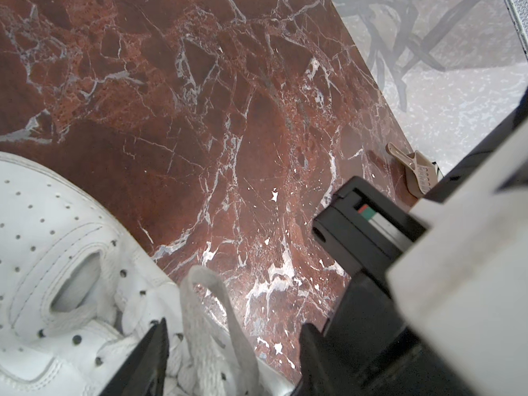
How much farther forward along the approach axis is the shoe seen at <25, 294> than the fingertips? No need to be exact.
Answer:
0.02 m
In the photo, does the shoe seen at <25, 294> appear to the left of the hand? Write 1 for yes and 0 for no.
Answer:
1
